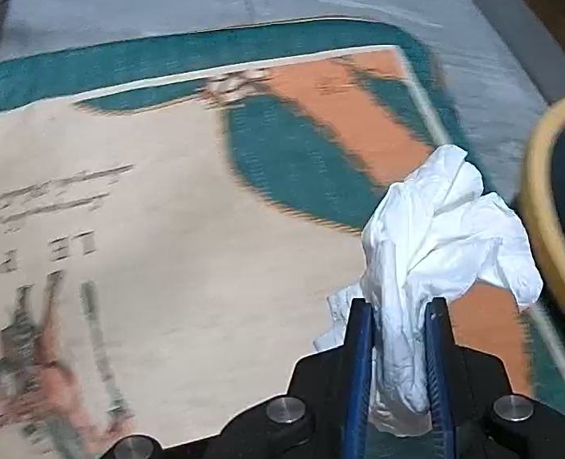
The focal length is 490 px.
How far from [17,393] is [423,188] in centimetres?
21.5

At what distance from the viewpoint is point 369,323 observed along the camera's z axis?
10.9cm

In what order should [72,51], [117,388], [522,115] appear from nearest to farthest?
[117,388] < [72,51] < [522,115]

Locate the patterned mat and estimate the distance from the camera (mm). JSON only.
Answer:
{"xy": [81, 233], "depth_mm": 262}

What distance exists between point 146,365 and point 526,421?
0.198 metres

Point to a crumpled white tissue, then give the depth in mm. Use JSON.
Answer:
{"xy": [441, 233], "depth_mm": 131}

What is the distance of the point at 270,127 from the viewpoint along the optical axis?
12.16 inches

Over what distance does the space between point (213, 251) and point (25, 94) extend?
177mm

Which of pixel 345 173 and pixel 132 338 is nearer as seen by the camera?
pixel 132 338

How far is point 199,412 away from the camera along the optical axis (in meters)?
0.223

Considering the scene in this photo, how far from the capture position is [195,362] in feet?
0.772

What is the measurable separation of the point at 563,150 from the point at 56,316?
0.374 meters

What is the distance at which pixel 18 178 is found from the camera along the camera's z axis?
0.270m

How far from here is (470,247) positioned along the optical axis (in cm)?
13.2

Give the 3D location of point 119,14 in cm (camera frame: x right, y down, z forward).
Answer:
(-26.7, -32.0, 68.6)

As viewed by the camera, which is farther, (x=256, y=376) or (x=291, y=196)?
(x=291, y=196)

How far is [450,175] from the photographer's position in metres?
0.137

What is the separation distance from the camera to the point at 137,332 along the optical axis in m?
0.239

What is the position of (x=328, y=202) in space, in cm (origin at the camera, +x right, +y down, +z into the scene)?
(2.7, -1.6, 28.7)
